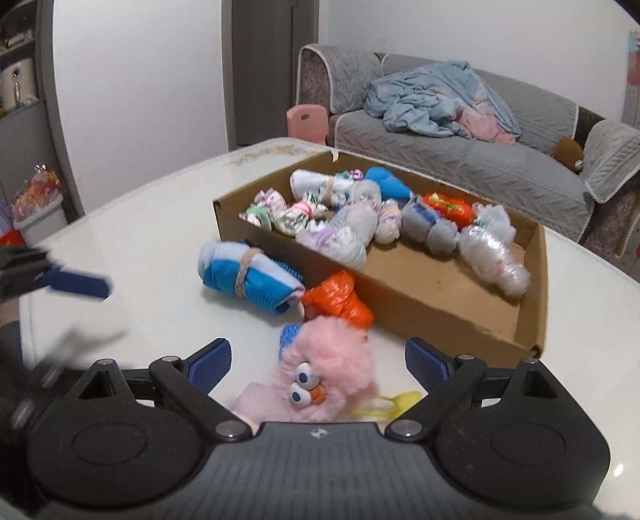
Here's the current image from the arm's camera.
What distance separates point (210, 228) from point (445, 171)? Answer in inches. A rough figure will do.
39 in

How far are point (343, 213) and point (350, 59) from each other? Answer in inches. A rough figure will do.
53 in

Distance of point (229, 239) relative to point (133, 222)? Answer in inches. A rough figure will do.
7 in

